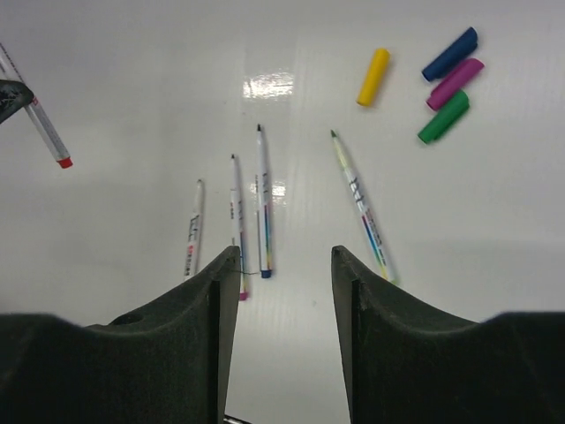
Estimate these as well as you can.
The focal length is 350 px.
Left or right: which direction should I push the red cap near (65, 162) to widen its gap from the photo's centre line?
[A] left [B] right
A
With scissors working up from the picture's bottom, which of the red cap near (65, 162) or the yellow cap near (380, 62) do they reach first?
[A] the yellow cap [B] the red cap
B
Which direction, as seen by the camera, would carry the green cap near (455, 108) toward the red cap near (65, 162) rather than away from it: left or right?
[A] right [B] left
B
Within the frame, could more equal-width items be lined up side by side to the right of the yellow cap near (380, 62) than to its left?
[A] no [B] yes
A
